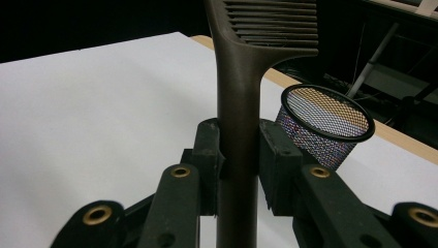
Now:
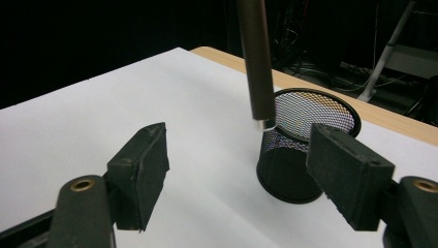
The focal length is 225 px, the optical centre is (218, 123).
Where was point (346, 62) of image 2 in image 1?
[329, 74]
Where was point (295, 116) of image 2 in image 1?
[304, 112]
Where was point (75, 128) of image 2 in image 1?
[66, 99]
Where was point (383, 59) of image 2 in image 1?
[363, 75]
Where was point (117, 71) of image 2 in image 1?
[112, 46]
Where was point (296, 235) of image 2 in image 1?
hidden
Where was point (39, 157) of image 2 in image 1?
[23, 125]
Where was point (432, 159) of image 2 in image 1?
[416, 168]
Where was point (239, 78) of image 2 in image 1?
hidden
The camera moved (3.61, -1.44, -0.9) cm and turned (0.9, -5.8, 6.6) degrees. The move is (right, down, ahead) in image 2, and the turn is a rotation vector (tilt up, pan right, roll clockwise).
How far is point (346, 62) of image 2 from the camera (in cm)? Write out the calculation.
In image 1: (329, 74)
Lens distortion: small
Corrected for the turn = (329, 74) rotated by (-0.9, 5.8, -6.6) degrees = (352, 61)
Parallax in x = 352 - 346 = 6 px, too small to triangulate
Depth by eye ≈ 179.3 cm
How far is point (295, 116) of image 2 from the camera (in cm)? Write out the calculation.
In image 1: (304, 112)
Lens distortion: small
Corrected for the turn = (304, 112) rotated by (-0.9, 5.8, -6.6) degrees = (329, 104)
Parallax in x = 329 - 295 = 34 px
Pixels from centre = 329 - 218 = 111 px
Depth = (focal length * move right - pixels from centre * move ahead) / parallax = (225 * 3.61 - 111 * (-0.9)) / 34 = (812.25 - (-99.9)) / 34 = 912.15 / 34 = 26.8 cm
